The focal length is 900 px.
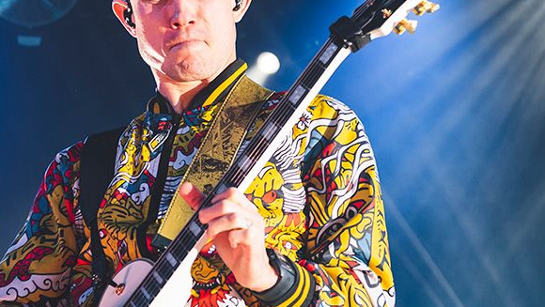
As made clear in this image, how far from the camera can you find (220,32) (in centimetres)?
230

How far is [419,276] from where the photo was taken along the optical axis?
4.30 metres

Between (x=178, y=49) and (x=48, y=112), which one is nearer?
(x=178, y=49)

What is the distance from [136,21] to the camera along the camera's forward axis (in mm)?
2392

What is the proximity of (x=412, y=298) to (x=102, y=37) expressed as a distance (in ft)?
6.44

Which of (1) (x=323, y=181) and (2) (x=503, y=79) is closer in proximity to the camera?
(1) (x=323, y=181)

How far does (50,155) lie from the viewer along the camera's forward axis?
423cm

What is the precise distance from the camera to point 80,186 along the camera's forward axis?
7.43ft

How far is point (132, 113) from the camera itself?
435 centimetres

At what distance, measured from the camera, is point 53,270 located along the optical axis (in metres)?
2.22

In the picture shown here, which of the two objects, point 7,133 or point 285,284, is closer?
point 285,284

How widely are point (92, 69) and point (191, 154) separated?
7.86 ft

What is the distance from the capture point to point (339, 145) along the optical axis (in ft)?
6.75

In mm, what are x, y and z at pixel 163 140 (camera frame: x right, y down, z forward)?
(-268, -33, 2214)

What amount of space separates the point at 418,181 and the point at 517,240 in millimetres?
537

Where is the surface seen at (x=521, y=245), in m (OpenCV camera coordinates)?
(1.18, 0.44, 4.40)

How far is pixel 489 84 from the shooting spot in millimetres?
4542

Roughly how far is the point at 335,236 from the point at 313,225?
0.07 meters

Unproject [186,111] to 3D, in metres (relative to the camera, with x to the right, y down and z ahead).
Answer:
(-0.22, -0.11, 2.27)

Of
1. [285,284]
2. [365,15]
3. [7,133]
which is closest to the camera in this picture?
[285,284]

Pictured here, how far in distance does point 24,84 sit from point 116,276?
2583 millimetres

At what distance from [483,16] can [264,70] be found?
3.66 ft

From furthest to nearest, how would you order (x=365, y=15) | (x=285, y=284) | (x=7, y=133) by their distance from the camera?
(x=7, y=133)
(x=365, y=15)
(x=285, y=284)
